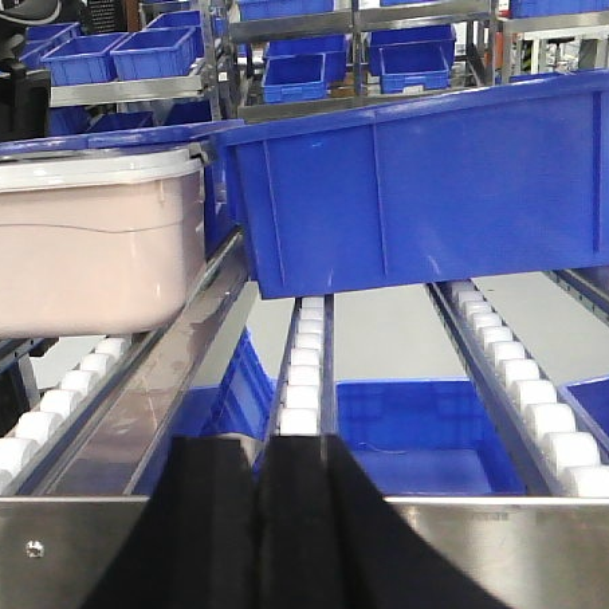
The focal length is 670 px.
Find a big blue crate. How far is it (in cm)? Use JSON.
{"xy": [463, 176], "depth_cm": 60.1}
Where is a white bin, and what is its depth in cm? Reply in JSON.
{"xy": [35, 242], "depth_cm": 54.0}
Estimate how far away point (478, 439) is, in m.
1.20
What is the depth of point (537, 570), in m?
0.27
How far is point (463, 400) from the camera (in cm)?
118.3
